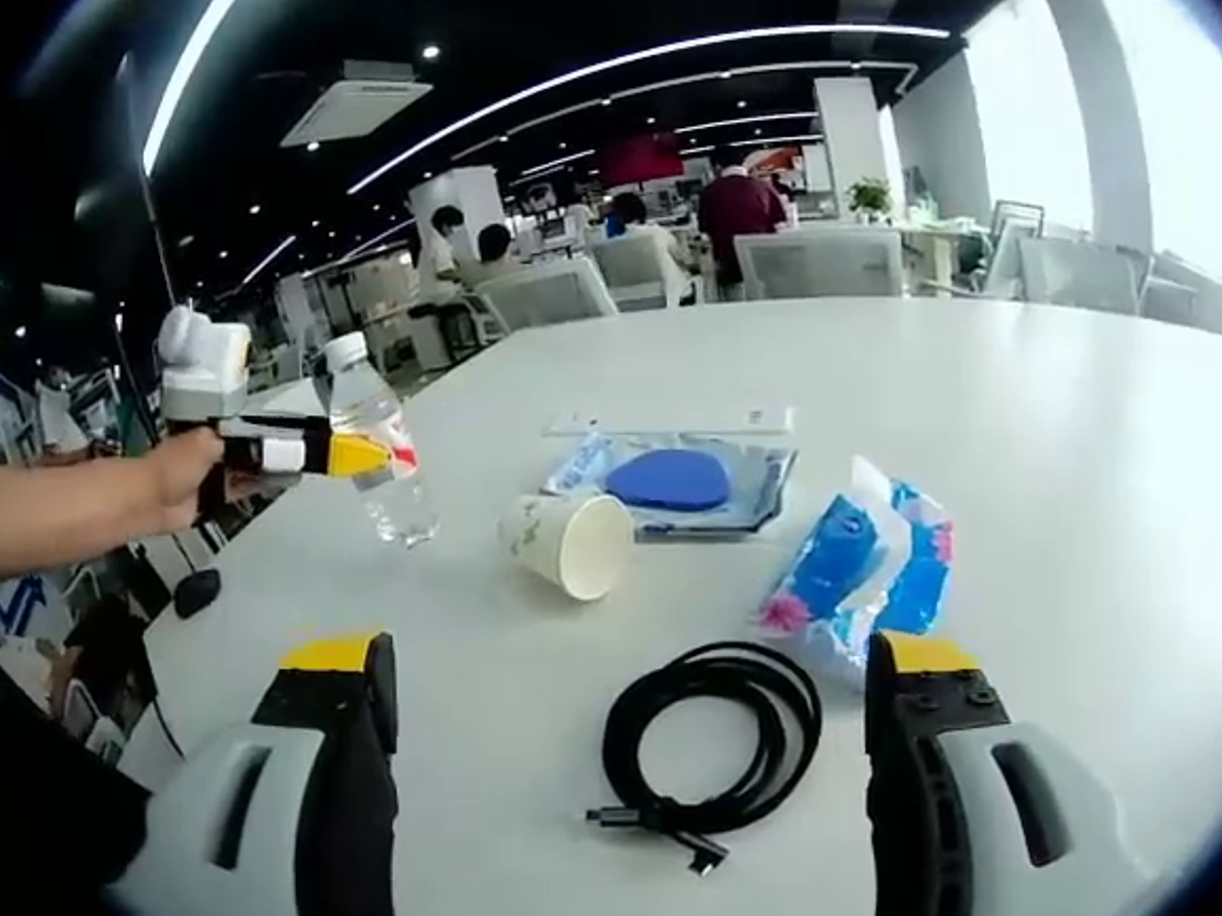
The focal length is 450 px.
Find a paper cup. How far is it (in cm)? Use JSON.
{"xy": [570, 539], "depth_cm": 28.4}
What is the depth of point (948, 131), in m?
2.689
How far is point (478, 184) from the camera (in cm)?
490.4
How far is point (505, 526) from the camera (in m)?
0.332
